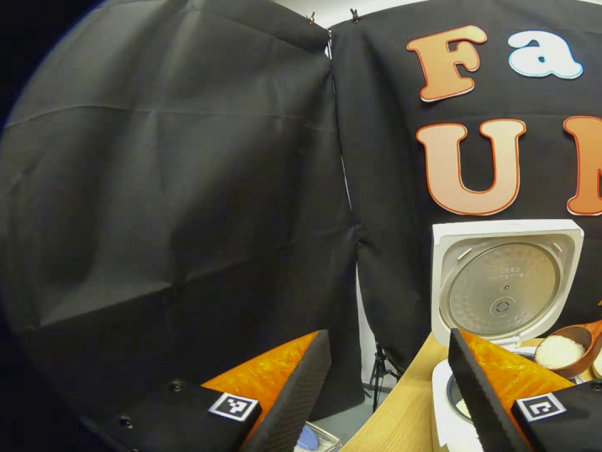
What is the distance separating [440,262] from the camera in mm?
313

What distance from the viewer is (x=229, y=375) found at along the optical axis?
102 mm

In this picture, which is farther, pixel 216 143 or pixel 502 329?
pixel 216 143

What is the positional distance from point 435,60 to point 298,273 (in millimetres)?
892

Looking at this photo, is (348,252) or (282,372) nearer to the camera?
(282,372)

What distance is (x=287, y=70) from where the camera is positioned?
0.787 meters

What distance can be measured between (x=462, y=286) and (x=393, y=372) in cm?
97.7

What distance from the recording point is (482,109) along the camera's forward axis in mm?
568

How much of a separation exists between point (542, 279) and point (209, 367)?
2.427 feet

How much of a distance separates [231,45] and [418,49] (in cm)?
62.7

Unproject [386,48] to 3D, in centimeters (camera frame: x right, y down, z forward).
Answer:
(25.6, -77.4, 78.4)

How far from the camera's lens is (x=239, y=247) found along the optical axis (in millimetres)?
652

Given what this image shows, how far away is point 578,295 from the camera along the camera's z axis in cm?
40.9

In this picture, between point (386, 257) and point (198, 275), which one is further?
point (386, 257)

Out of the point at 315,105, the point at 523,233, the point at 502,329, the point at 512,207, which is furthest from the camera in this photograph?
the point at 315,105

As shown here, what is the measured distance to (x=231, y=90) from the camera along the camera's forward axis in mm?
638

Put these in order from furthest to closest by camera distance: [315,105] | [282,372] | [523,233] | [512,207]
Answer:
[315,105], [512,207], [523,233], [282,372]

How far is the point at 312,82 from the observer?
850 mm

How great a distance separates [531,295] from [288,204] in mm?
638

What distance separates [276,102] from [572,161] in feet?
2.816

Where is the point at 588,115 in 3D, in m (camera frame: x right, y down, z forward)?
(0.692, -0.346, 0.327)

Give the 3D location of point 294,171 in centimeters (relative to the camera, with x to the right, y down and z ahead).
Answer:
(-2.4, -18.1, 78.3)

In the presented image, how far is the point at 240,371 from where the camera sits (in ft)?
0.350
